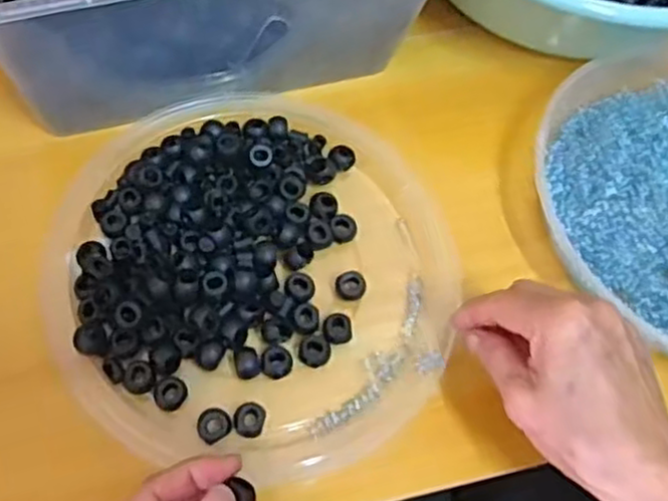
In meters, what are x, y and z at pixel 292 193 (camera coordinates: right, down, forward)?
(-0.026, -0.036, 0.441)

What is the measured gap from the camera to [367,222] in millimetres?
463

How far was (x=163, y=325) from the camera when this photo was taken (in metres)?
0.40

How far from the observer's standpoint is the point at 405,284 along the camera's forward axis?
1.462ft

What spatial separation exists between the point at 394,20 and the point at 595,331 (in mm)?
231

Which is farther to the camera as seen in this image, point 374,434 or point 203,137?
point 203,137

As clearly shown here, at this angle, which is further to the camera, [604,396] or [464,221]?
[464,221]

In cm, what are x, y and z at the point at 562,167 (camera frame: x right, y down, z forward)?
(14.7, -5.7, 48.7)

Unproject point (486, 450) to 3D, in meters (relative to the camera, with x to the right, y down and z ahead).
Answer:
(0.078, 0.103, 0.405)

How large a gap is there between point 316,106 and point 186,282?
0.16 m

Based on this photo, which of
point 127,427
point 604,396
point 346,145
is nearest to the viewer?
point 604,396

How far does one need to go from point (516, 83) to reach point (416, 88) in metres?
0.07

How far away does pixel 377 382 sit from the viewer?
415 mm

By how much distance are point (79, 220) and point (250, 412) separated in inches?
6.00

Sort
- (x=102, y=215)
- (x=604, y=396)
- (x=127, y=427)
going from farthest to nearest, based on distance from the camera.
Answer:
(x=102, y=215) > (x=127, y=427) > (x=604, y=396)

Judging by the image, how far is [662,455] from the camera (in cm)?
33.3

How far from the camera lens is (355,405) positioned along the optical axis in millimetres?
409

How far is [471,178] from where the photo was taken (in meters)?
0.49

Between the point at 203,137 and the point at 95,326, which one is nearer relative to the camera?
the point at 95,326

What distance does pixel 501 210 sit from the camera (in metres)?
0.48

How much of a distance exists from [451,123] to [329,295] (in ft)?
0.51

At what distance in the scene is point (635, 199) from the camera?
480mm

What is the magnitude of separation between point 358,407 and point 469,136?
8.03 inches
